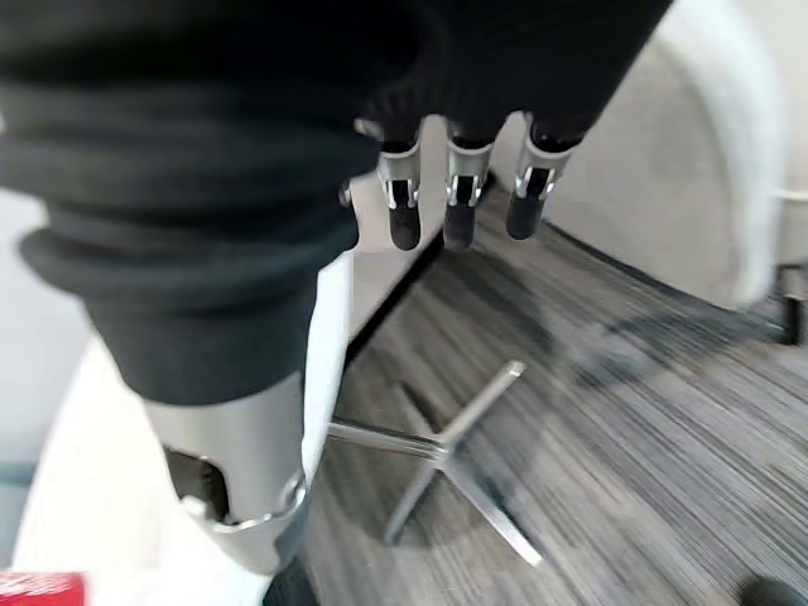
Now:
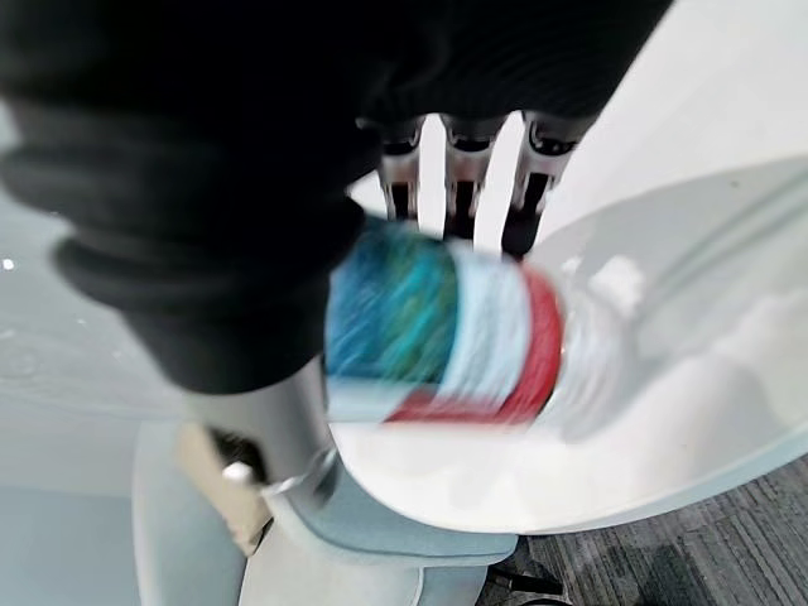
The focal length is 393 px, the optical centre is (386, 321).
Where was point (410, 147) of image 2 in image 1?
on the gripper
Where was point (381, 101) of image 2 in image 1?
on the gripper
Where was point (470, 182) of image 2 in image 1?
on the gripper
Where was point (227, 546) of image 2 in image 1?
out of view
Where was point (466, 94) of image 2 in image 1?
on the gripper
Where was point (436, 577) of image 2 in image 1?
out of view
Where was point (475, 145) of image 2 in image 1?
on the gripper
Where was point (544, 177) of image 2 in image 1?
on the gripper
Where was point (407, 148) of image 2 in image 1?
on the gripper
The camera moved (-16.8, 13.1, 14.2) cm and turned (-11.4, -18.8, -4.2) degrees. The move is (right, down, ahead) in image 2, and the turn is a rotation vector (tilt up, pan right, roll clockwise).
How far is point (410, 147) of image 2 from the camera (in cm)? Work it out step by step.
Match in image 1: it moves with the camera, so can't triangulate
Depth by eye ~ 11.4 cm
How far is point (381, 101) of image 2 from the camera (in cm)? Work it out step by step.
Match in image 1: it moves with the camera, so can't triangulate
Depth by eye ~ 6.1 cm
